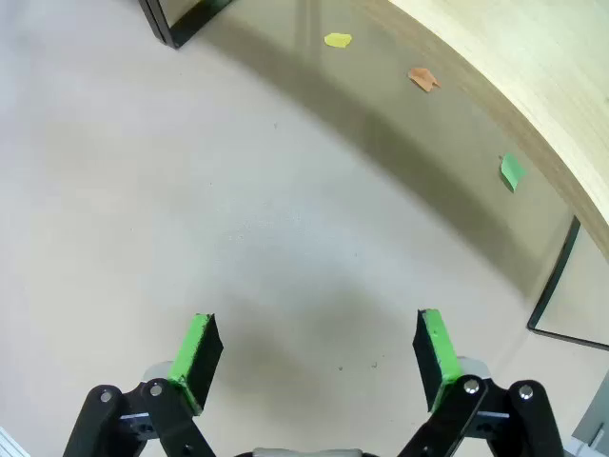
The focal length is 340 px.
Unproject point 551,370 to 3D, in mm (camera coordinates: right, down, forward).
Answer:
(242, 133, 258)

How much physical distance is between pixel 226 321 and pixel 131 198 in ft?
0.38

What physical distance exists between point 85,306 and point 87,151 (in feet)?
0.40

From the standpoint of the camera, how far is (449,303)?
25.1 centimetres

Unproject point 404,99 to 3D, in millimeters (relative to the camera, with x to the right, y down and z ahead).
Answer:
(81, -111, 257)

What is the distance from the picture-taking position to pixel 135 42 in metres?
0.24

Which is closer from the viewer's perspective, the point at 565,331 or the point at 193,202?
the point at 193,202

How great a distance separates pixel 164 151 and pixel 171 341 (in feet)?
0.46

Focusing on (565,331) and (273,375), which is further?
(565,331)

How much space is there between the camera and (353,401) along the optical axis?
239mm

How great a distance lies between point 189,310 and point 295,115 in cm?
16.2

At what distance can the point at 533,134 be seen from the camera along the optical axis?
0.330ft

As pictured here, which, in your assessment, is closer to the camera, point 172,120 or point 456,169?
point 172,120

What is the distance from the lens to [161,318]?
0.23m

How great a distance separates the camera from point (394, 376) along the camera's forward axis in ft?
0.80

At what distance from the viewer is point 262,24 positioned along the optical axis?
0.25m

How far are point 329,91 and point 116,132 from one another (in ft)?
0.56

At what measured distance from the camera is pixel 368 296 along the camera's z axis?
9.63 inches

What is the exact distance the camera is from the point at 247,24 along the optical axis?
0.815 ft

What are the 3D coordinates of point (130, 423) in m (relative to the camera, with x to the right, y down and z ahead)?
(-0.054, 0.058, 0.085)

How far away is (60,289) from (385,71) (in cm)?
31.7
